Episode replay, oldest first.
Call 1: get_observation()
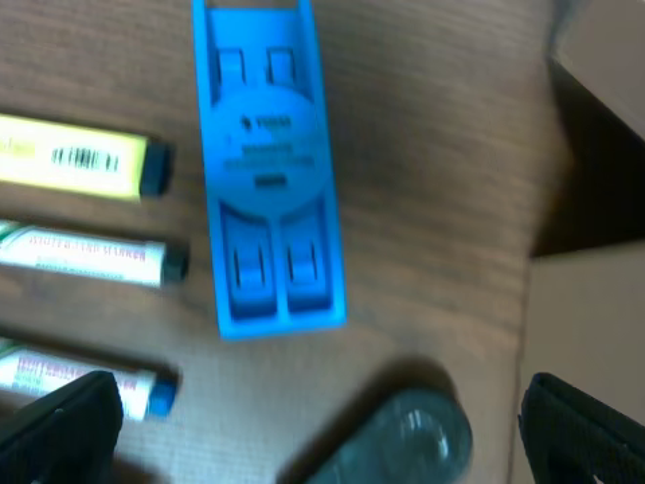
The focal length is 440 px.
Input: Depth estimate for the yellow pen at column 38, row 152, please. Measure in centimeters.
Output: about 17 cm
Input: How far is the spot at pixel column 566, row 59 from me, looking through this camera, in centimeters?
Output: about 22 cm
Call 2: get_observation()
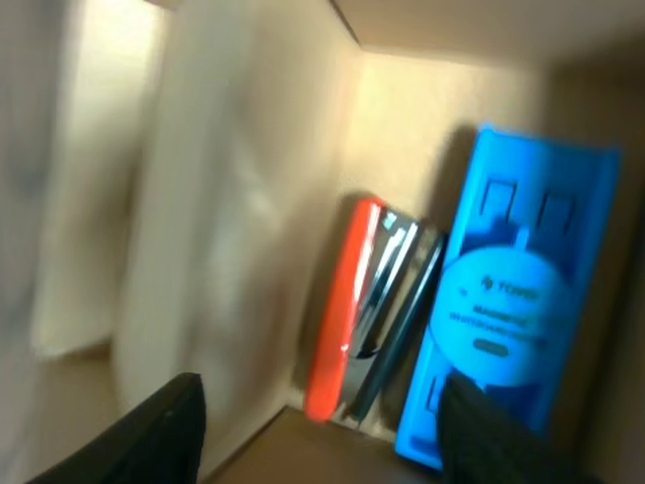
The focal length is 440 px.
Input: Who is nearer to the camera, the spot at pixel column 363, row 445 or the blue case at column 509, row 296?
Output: the blue case at column 509, row 296
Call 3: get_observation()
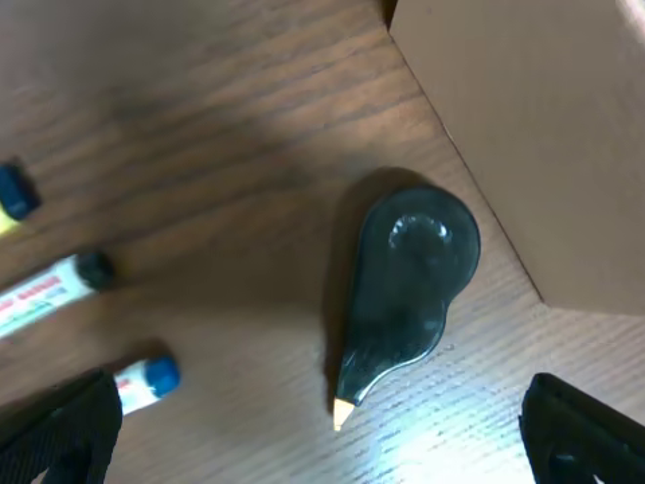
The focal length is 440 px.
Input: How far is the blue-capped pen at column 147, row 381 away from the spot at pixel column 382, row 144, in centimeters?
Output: about 13 cm
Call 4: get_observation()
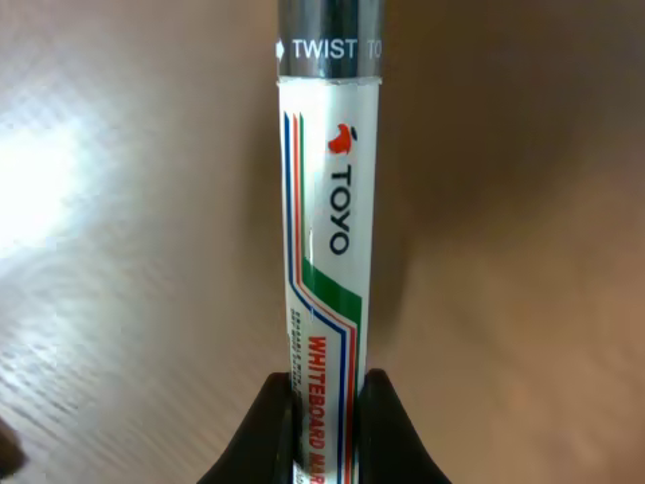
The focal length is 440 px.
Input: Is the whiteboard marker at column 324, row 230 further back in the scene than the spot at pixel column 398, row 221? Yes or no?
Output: no
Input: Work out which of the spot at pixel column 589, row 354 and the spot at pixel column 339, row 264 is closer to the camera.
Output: the spot at pixel column 339, row 264
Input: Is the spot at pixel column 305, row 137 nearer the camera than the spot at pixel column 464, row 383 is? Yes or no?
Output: yes
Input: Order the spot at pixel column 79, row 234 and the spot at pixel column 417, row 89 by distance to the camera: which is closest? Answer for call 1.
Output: the spot at pixel column 79, row 234
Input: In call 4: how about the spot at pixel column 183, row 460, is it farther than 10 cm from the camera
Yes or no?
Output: yes
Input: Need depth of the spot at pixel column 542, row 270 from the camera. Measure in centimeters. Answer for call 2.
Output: about 16 cm
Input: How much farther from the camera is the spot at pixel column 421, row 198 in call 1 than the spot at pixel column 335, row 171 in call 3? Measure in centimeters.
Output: 3 cm
